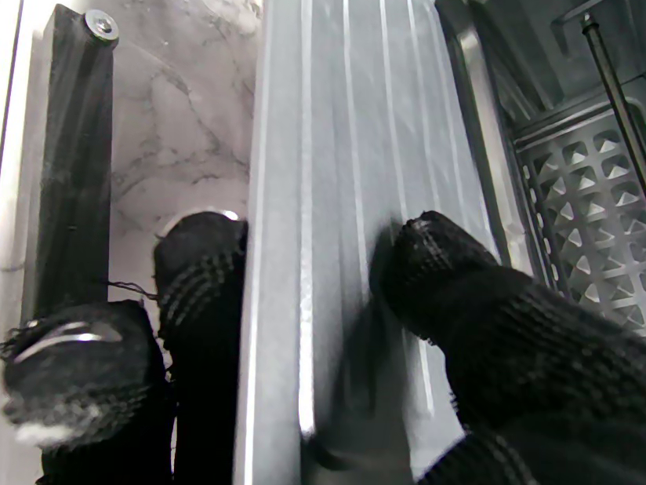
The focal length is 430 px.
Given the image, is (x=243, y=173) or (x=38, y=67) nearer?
(x=38, y=67)

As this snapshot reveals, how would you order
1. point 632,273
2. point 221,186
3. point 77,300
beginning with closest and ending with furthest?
point 77,300
point 221,186
point 632,273

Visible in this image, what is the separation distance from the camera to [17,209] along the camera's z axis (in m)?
0.133

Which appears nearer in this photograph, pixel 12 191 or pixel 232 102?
pixel 12 191

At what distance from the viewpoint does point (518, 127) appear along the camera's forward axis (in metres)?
0.337

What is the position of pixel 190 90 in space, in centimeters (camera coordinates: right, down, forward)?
(-6.2, -7.1, 20.4)

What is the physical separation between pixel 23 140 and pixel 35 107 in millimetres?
14

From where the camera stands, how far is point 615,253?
0.297 meters

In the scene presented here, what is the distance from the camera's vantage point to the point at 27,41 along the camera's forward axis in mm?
152

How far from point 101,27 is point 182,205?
0.068 metres

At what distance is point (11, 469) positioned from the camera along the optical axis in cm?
11.2

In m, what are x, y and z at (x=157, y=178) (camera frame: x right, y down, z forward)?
(-0.067, -0.026, 0.175)

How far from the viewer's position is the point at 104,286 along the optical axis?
0.122 m

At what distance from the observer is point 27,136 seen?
0.142 m

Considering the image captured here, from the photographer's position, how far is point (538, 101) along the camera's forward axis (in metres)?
0.308

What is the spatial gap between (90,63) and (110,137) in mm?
24

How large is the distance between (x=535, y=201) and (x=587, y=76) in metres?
0.094

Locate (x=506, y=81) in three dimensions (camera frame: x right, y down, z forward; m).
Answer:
(0.121, -0.106, 0.283)

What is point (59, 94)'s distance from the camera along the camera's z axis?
5.13 inches

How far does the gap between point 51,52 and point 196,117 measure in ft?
0.236

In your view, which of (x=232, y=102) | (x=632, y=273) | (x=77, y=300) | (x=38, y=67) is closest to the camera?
(x=77, y=300)

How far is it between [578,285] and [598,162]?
91 millimetres

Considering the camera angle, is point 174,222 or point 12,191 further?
point 174,222
